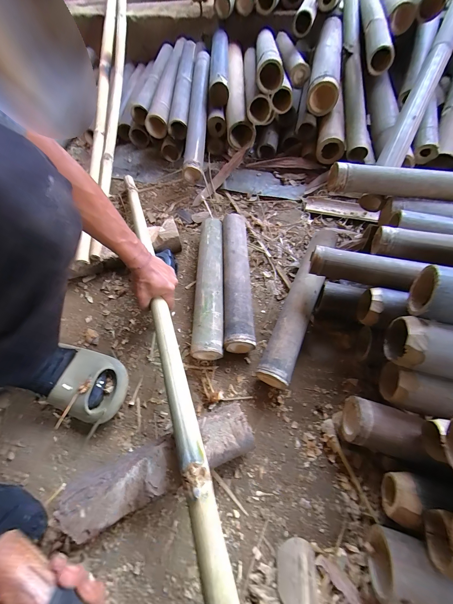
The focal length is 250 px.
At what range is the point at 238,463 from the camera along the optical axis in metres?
0.394

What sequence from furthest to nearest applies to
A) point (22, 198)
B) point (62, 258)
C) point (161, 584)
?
point (161, 584), point (62, 258), point (22, 198)

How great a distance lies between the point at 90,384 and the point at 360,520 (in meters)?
0.459

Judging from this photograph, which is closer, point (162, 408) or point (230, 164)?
point (162, 408)

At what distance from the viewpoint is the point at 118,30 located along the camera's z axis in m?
0.940

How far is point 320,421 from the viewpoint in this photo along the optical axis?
1.375 feet

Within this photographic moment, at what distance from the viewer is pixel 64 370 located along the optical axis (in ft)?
1.401

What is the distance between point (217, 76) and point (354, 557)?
1.068 meters

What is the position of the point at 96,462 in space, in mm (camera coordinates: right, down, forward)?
(-210, 261, 401)

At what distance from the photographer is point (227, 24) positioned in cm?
92.5

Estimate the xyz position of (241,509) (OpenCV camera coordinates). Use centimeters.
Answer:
(2.3, 30.6, 36.4)

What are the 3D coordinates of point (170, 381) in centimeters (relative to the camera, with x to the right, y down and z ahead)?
(-8.7, 12.4, 38.5)

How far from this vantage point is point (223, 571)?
0.265 meters

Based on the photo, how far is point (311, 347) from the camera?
1.577 feet

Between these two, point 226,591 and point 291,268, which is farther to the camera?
point 291,268

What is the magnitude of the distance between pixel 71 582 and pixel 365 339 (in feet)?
1.635

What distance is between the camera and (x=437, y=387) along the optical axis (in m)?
0.344

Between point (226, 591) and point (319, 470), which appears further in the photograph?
point (319, 470)

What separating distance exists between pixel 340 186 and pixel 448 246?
0.210 m

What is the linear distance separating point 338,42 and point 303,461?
3.371ft

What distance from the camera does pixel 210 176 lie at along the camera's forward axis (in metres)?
0.733

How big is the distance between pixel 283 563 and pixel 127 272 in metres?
0.599

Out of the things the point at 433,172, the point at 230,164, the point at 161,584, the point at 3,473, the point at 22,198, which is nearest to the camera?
the point at 22,198
